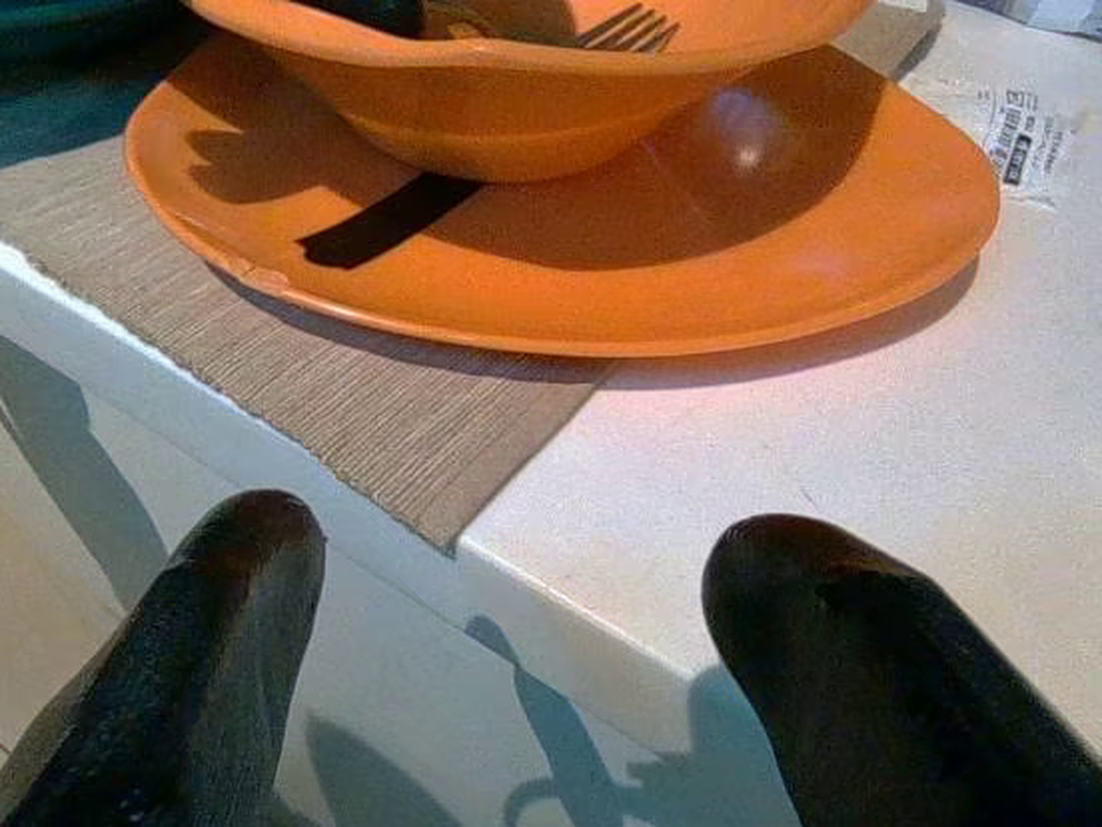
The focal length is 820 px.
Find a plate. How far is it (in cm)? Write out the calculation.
Pixel: (807, 200)
Opposite edges: (141, 189), (997, 209)
Span in pixels = √((997 − 141)² + (209 − 189)²) = 856 px
Actual span ≈ 20.9 cm
Distance from the camera = focal length × actual span / span in pixels = 820 × 20.9 / 856 = 20.0 cm
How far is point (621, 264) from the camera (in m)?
0.204
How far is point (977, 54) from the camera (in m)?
0.296
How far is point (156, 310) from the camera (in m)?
0.198
